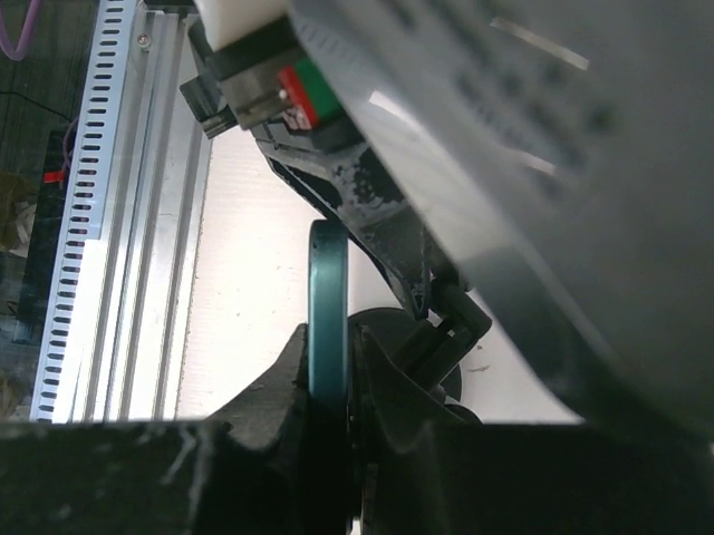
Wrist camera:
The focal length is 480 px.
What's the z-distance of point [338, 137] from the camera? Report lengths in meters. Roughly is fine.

0.06

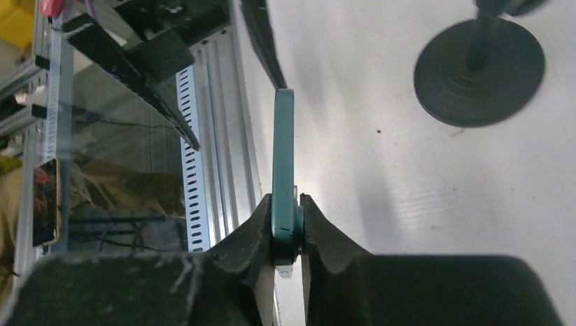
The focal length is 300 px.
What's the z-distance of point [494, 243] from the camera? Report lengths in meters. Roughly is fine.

0.27

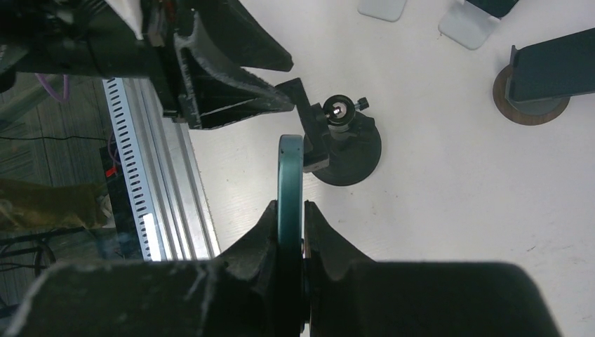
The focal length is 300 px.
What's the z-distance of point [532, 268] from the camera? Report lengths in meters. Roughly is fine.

0.39

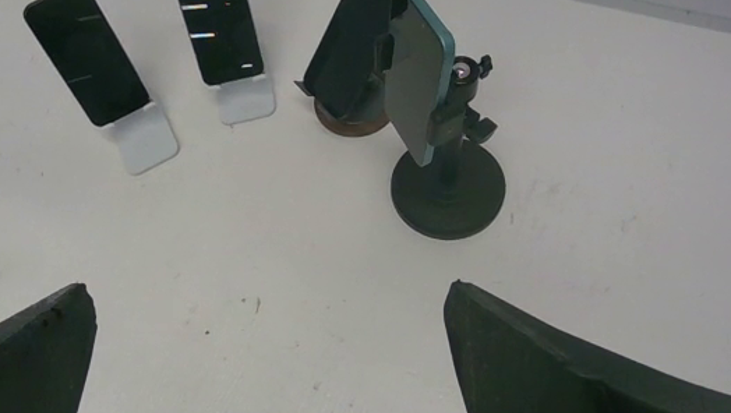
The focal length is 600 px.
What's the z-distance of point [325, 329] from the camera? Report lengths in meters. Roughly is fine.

0.58

